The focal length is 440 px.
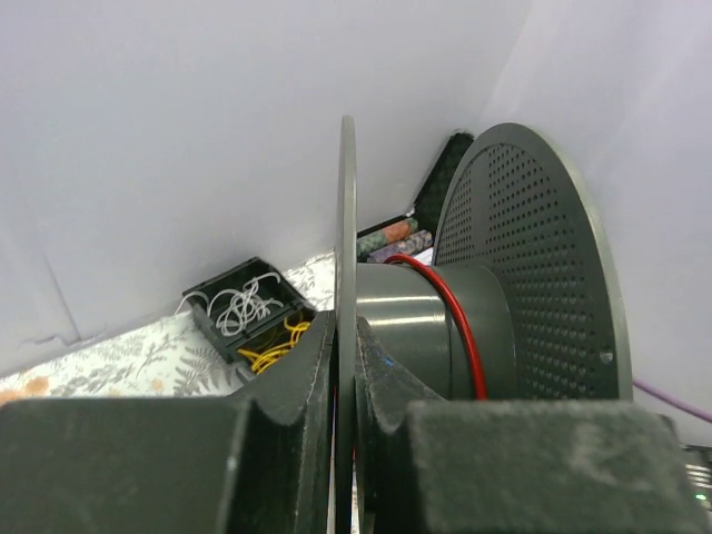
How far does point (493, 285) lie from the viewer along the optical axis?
0.533 feet

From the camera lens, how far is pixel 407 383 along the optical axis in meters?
0.09

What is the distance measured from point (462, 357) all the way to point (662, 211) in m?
0.72

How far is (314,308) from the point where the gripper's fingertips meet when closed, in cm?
60.1

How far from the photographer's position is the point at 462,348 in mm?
153

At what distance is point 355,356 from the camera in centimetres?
10.2

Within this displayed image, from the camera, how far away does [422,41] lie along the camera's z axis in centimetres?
64.8

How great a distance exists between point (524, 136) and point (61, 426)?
15.1cm

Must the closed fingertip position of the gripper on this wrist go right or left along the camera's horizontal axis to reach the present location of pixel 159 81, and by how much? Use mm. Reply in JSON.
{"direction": "left", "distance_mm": 201}

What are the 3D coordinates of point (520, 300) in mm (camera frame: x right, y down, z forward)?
(58, 10, 146)

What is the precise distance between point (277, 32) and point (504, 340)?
486 millimetres

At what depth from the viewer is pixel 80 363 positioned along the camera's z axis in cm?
64.6

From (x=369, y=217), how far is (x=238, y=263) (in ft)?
0.97

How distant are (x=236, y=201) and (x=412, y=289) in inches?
21.12

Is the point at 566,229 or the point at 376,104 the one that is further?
the point at 376,104

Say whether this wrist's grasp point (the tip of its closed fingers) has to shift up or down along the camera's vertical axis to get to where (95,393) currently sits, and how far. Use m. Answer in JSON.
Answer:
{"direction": "down", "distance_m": 0.158}

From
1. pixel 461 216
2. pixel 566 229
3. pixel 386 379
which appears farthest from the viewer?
pixel 461 216

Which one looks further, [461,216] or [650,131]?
[650,131]

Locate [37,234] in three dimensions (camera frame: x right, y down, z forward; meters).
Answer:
(-0.362, -0.043, 0.504)

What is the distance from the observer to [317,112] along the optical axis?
62.6 cm

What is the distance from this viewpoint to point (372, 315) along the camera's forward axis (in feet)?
0.52

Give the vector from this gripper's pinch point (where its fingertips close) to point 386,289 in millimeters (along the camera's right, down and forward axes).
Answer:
(16, -11, 16)

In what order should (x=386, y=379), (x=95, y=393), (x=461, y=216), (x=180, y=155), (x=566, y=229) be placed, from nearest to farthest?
(x=386, y=379) → (x=566, y=229) → (x=461, y=216) → (x=180, y=155) → (x=95, y=393)

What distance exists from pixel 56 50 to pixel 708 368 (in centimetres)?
98.7

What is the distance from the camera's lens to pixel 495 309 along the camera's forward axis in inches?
6.12

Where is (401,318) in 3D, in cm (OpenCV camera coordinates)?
(1.9, 1.7, 15.7)

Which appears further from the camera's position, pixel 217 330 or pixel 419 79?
pixel 419 79
